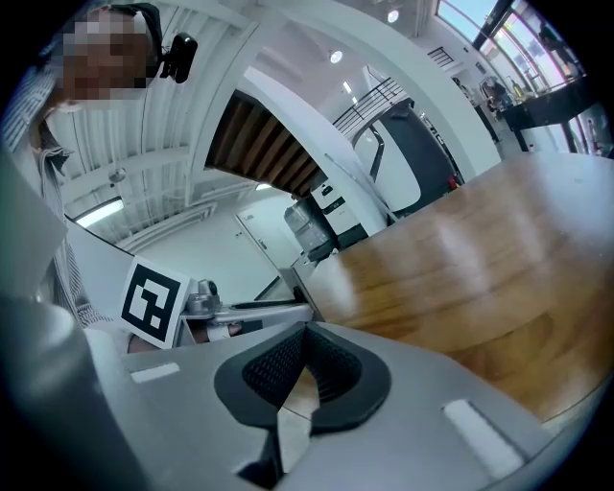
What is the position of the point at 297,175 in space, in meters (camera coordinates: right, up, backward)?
(-0.192, 1.474, -2.752)

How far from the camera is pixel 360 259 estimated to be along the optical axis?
46.2cm

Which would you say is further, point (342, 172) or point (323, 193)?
point (323, 193)

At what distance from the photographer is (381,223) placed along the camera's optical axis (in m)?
1.292

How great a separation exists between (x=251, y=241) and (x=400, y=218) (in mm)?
3214

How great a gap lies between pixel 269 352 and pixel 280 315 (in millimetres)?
67

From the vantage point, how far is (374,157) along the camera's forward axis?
42.32 inches

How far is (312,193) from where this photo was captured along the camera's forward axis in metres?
1.972

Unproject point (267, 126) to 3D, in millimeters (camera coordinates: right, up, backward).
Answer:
(-574, 1741, -1680)

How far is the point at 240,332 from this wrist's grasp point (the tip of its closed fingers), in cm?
6.0

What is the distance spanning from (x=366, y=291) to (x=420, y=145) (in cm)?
125.1

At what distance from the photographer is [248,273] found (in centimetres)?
309.7

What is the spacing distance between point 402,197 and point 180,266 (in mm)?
3540

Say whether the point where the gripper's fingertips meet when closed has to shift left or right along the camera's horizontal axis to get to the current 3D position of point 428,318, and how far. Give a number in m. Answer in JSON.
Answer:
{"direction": "right", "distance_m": 0.167}

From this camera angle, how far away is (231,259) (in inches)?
116.81

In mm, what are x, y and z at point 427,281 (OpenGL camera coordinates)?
(200, -56, -199)

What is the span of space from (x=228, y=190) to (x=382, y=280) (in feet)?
10.617

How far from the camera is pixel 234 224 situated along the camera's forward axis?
3.294 m

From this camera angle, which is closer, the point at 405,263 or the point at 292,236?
the point at 405,263

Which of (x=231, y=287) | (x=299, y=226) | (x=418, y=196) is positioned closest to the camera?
(x=418, y=196)

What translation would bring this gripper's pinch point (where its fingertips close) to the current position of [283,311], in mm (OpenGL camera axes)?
(-17, -11, -32)

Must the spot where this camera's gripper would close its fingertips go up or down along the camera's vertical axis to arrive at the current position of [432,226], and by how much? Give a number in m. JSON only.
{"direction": "up", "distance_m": 0.108}

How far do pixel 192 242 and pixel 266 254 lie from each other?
5.588ft

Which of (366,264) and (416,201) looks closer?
(366,264)

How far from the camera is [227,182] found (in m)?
2.688

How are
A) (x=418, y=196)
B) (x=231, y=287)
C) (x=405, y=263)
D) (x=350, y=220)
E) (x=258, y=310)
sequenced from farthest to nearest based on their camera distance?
(x=231, y=287) > (x=350, y=220) > (x=418, y=196) > (x=405, y=263) > (x=258, y=310)

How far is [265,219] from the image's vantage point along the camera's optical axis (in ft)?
12.882
